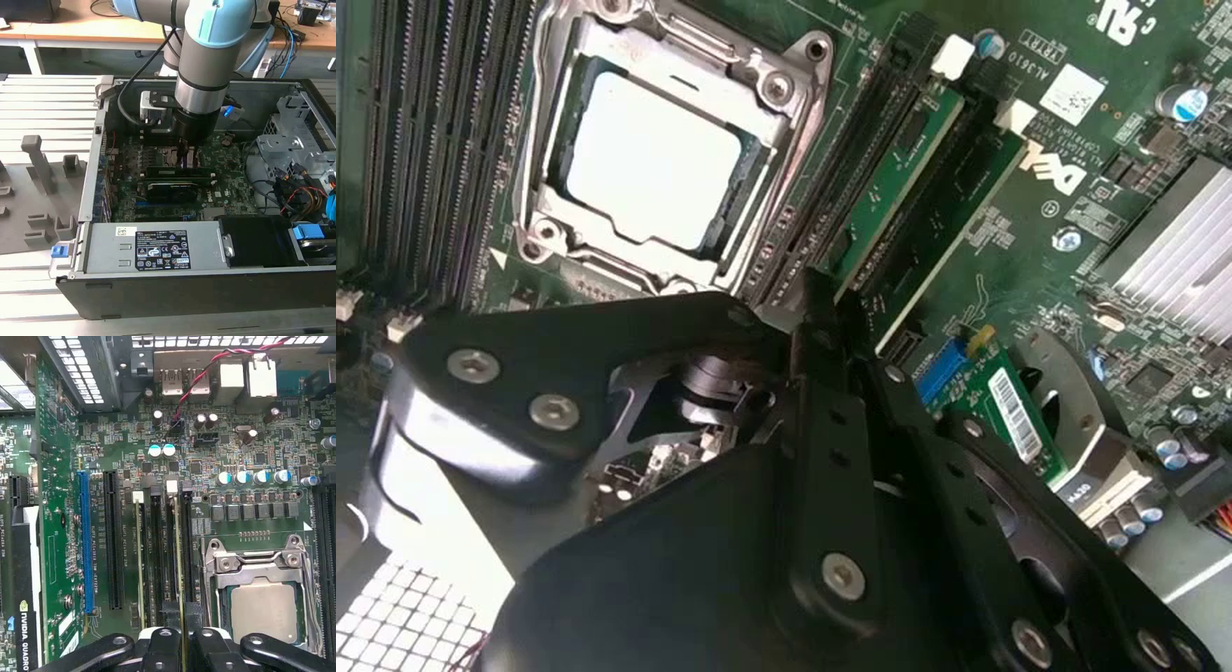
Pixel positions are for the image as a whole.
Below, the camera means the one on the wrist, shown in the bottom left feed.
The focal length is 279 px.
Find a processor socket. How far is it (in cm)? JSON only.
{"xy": [262, 609], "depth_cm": 18.2}
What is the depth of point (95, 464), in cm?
18.8
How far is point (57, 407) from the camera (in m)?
0.14
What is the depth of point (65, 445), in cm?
15.0
